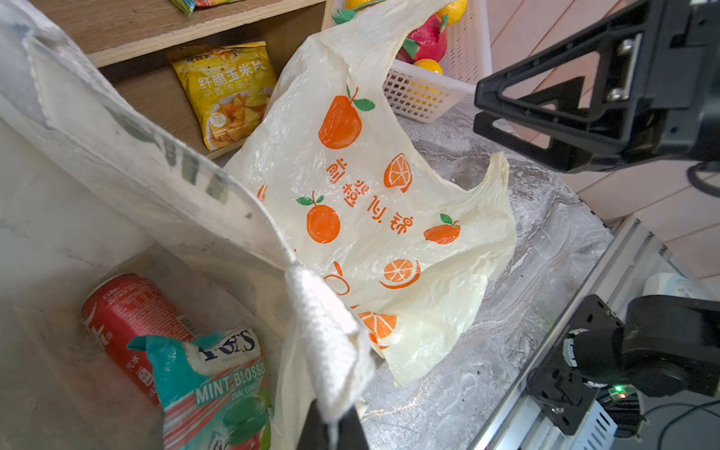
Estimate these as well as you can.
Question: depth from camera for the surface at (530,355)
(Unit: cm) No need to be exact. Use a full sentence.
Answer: The depth of the surface at (530,355) is 42 centimeters.

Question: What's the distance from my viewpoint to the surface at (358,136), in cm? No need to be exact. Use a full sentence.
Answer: Relative to the camera, the surface at (358,136) sits at a depth of 36 centimeters.

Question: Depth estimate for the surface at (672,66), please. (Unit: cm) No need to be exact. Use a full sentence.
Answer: In this image, the depth of the surface at (672,66) is roughly 16 centimeters.

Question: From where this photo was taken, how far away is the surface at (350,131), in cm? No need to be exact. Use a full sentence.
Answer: The distance between the lens and the surface at (350,131) is 36 centimeters.

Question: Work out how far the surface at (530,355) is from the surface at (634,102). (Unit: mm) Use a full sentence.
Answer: A straight line from the surface at (530,355) to the surface at (634,102) would be 353 millimeters long.

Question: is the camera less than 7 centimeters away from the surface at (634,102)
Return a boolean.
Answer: false

